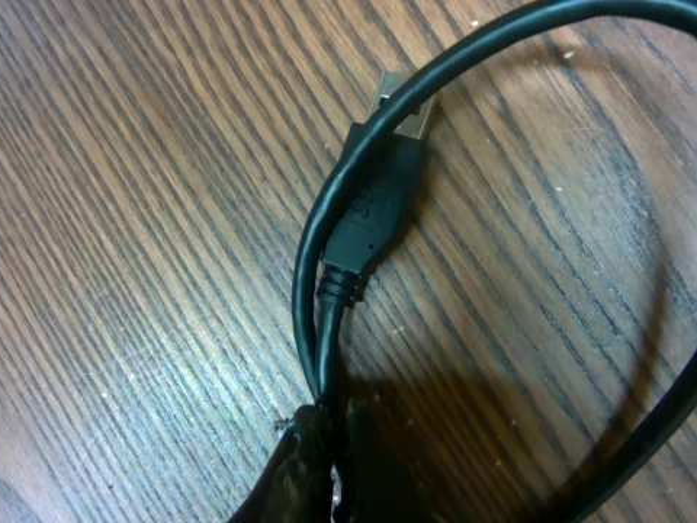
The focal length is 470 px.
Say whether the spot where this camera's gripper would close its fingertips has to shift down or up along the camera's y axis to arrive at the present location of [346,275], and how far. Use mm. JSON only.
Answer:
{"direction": "up", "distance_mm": 31}

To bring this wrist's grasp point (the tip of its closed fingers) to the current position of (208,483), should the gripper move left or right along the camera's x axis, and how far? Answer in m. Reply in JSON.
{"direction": "left", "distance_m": 0.033}

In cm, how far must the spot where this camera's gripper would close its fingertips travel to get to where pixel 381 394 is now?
1.3

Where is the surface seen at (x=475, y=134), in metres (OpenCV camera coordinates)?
(0.026, -0.026, 0.097)

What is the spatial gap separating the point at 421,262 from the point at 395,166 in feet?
0.07

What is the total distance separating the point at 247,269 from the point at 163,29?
6.0 centimetres

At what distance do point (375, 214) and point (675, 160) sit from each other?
0.06 meters

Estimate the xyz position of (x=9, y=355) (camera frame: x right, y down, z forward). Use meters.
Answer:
(-0.090, 0.025, 0.124)

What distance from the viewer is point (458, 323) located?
0.325 ft

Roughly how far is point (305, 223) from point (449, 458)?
5.9cm

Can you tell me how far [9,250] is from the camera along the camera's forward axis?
0.12 meters

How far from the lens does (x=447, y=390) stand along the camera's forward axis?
10.0 centimetres

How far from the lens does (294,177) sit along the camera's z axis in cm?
10.5

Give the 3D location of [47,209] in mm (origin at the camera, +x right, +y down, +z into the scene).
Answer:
(-77, -13, 119)

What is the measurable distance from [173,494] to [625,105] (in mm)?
133

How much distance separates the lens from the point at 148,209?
0.371 feet

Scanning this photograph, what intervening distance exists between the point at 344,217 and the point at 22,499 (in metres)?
0.12

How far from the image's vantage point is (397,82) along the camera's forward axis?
0.319 feet

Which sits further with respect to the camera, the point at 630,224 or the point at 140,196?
the point at 140,196

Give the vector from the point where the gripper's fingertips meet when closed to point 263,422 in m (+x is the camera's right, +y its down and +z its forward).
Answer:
(-0.019, 0.003, 0.014)

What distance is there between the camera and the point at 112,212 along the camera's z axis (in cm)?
11.5

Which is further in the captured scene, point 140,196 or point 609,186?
point 140,196

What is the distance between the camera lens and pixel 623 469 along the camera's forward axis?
9.1 centimetres

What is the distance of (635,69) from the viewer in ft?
0.29

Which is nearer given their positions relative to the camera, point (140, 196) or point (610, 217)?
point (610, 217)
